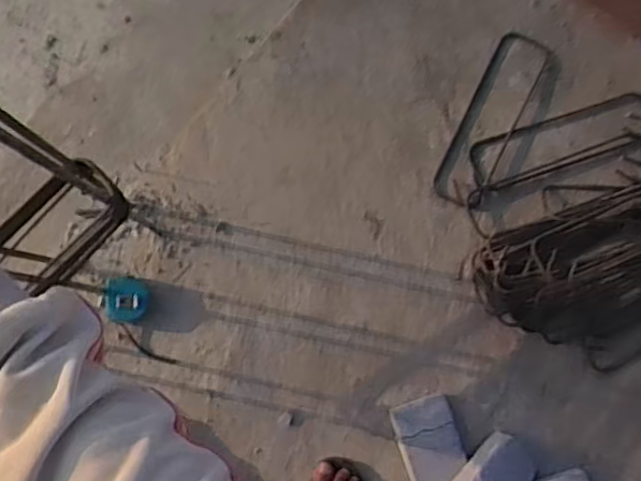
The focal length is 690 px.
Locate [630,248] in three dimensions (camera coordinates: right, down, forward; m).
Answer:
(0.546, 0.014, 1.246)

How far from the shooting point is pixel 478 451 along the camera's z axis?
1209mm

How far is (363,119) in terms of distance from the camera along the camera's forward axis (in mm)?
1296

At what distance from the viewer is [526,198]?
1295mm

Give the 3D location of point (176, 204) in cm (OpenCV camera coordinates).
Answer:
(-26.8, -6.7, 127.2)

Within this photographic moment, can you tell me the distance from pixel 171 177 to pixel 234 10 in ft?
1.175

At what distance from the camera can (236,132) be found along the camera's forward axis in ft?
4.254

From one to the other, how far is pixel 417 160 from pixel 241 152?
33.0 centimetres

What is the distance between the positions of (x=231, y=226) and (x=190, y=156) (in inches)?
6.16

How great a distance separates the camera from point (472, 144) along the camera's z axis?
1.305 metres

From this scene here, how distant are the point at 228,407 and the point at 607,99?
914mm

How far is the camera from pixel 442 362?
1260 mm

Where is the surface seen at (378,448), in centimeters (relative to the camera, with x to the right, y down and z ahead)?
(10.2, 36.7, 122.6)

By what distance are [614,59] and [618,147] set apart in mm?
171

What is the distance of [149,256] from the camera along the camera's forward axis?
125.5 centimetres

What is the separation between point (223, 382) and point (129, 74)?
0.621 metres

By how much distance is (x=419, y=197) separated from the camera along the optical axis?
4.237 ft

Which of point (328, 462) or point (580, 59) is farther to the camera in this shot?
point (580, 59)

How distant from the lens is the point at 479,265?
1249 millimetres
